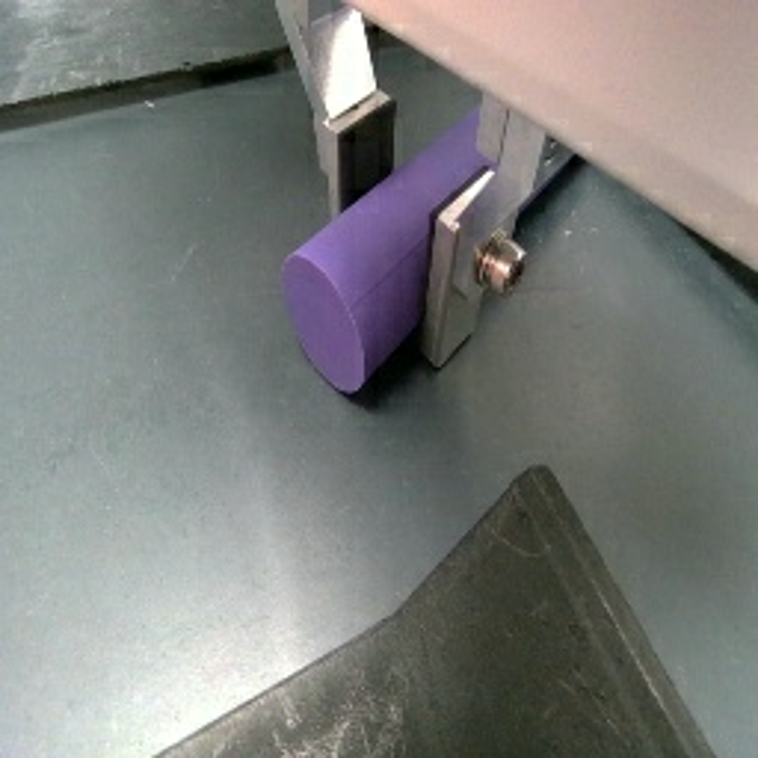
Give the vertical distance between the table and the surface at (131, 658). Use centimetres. 0.0 cm
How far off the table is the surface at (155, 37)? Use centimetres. 1.7 cm
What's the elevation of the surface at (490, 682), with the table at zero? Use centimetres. 2.0 cm
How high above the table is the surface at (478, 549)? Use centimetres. 2.6 cm
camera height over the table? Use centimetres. 10.9 cm
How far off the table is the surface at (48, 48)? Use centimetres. 1.8 cm
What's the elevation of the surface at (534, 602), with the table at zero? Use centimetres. 3.1 cm
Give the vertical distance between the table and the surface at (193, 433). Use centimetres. 0.0 cm
